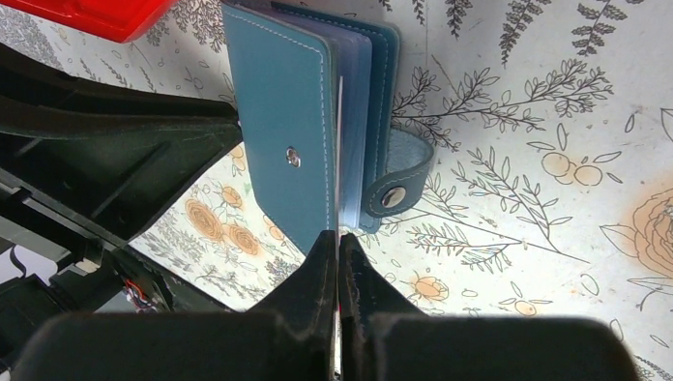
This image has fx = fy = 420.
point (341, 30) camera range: 0.134 meters
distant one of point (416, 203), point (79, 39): point (79, 39)
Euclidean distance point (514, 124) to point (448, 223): 0.058 meters
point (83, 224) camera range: 0.189 meters
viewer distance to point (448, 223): 0.185 meters
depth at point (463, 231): 0.183 meters
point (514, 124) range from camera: 0.143 meters
